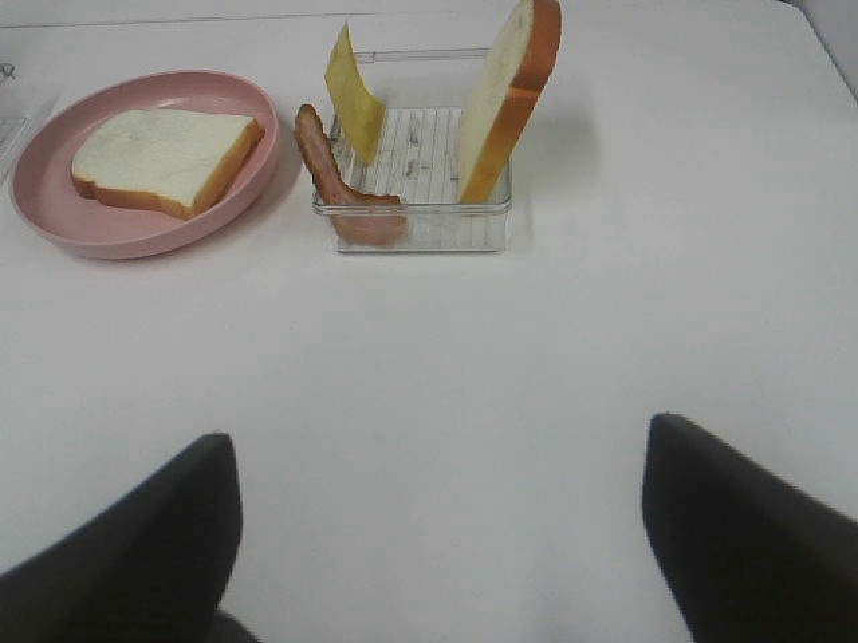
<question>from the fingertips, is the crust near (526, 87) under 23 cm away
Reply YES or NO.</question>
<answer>NO.</answer>
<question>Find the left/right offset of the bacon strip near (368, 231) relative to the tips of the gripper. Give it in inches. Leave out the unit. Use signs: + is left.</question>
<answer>1.4</answer>
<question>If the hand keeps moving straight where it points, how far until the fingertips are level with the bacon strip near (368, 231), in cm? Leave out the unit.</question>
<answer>34.6</answer>
